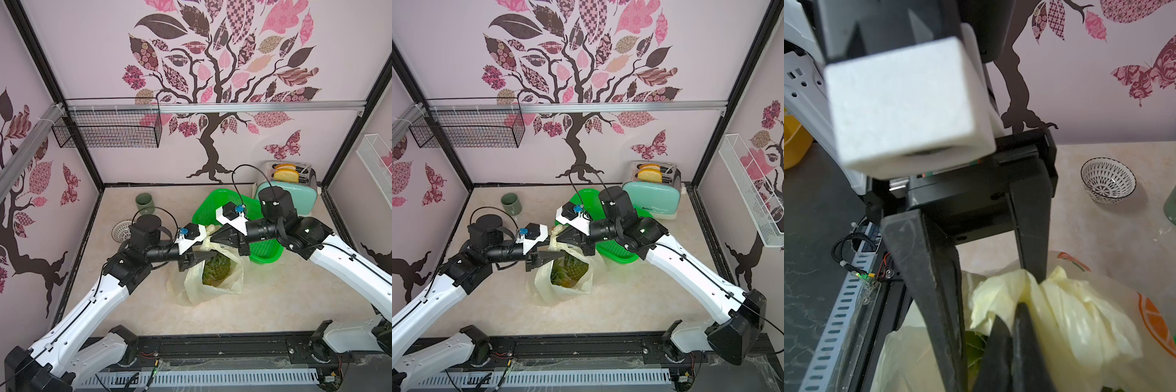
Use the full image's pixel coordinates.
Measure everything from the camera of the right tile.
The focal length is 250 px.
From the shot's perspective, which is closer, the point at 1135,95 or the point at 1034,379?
the point at 1034,379

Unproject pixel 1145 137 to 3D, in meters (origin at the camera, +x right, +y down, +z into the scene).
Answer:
(0.507, -0.169, 0.684)

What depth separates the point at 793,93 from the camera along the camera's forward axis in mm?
352

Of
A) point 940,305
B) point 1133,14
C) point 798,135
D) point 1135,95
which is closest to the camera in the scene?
point 940,305

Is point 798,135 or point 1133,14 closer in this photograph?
point 1133,14

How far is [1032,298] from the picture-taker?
0.331 ft

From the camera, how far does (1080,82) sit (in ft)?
1.94

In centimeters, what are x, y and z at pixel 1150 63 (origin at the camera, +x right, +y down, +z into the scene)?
(41.9, -30.5, 53.9)

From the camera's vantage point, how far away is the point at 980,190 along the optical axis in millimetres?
120

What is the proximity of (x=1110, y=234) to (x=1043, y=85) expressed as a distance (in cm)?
38.1

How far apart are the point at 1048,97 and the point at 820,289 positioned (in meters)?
0.63

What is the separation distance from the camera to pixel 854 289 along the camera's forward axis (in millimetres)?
480

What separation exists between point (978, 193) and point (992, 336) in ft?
0.20

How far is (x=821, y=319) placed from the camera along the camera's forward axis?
0.46 metres

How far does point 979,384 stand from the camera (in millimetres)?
64

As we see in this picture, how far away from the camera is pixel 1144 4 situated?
458 millimetres

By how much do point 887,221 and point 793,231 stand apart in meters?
0.57
